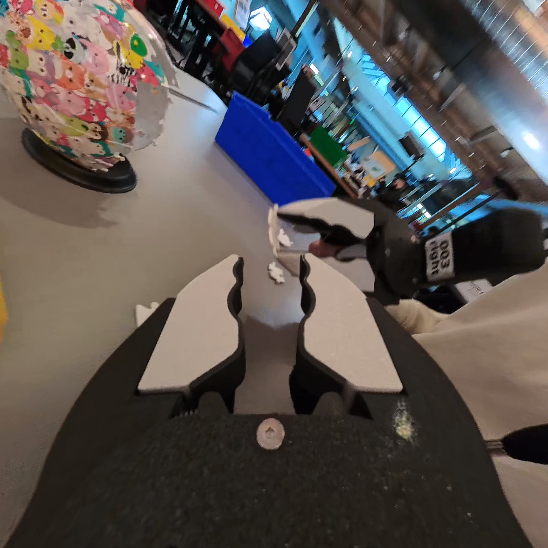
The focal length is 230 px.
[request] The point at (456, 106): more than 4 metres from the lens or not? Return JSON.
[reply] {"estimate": true}
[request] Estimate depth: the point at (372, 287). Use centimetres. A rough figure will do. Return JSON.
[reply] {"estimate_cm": 19}
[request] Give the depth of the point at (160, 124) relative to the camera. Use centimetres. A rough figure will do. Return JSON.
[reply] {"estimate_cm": 25}
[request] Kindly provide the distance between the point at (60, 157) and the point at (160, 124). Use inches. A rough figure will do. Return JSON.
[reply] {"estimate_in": 4}
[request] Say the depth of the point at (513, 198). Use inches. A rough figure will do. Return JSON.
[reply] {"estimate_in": 146}
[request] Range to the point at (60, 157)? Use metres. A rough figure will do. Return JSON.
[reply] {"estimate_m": 0.20}
